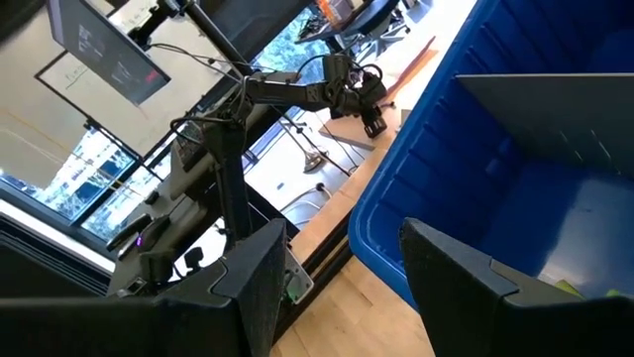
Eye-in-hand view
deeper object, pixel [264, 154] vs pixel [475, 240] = pixel [264, 154]
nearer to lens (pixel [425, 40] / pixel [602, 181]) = pixel [602, 181]
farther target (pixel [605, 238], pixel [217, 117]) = pixel [217, 117]
